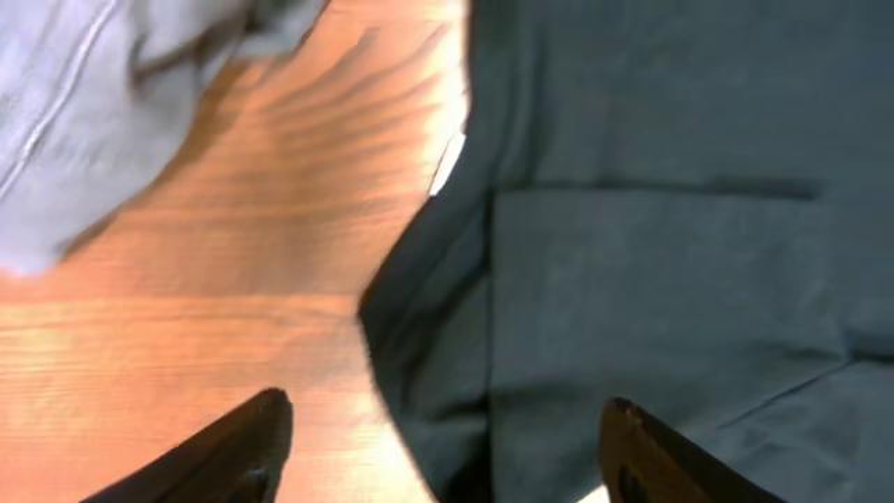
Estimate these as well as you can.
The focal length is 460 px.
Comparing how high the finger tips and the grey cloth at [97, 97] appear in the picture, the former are lower.
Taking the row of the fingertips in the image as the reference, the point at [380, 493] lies below it.
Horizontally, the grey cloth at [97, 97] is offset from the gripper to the left.
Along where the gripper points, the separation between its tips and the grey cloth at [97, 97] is 6.2 cm.
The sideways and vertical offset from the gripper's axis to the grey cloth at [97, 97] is 9.9 cm to the left and 5.6 cm up.
